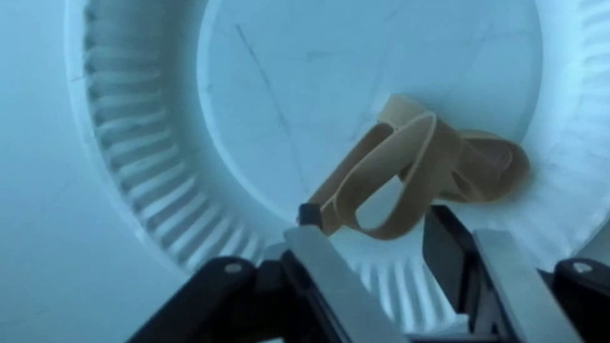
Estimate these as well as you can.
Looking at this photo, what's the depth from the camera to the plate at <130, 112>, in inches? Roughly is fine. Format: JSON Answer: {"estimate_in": 7}
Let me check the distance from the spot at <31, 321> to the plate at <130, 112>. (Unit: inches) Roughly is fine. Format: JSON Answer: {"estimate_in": 5}
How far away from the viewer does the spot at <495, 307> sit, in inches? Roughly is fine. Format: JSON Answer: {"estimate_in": 4}
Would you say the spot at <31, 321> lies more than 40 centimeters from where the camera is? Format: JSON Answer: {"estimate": false}
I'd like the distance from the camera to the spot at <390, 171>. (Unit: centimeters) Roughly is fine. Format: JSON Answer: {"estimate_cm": 17}
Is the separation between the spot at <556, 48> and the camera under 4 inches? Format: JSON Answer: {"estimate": false}
